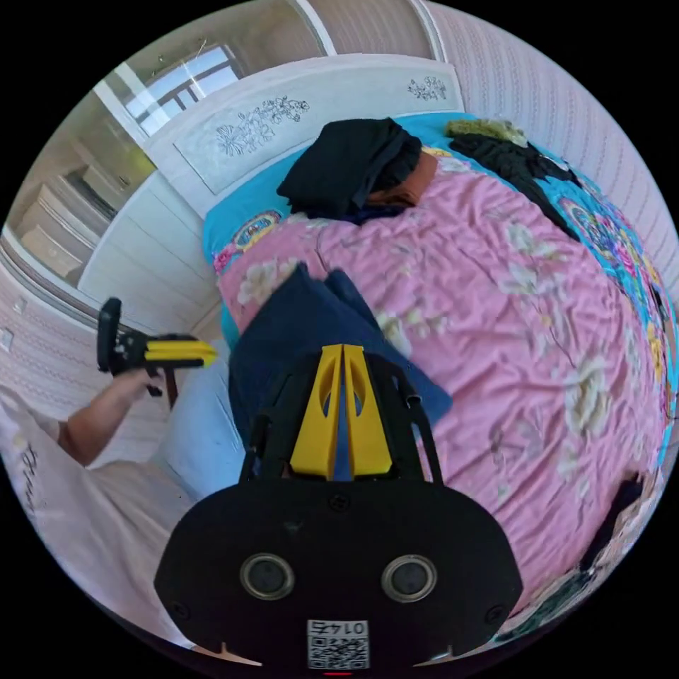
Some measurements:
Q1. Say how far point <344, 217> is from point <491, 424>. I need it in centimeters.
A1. around 55.6cm

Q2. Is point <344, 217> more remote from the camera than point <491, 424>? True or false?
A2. true

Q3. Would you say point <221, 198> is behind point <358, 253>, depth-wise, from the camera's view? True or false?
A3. true

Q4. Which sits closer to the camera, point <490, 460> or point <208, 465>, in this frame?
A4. point <490, 460>

